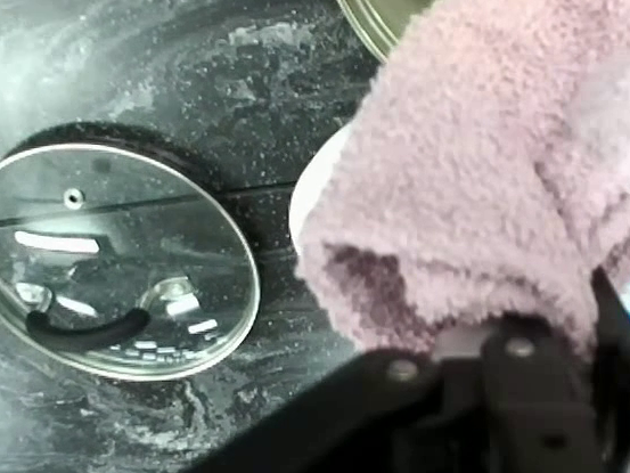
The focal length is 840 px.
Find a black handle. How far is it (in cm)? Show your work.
Position in the image: (120, 331)
Edge pixels: (26, 332), (145, 328)
Size in pixels = √((145 - 26)² + (332 - 328)²) = 119 px
True size ≈ 6.0 cm
Depth = focal length × true size / size in pixels = 840 × 6.0 / 119 = 42.4 cm
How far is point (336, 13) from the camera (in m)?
0.392
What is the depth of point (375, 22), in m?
0.293
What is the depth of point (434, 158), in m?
0.144
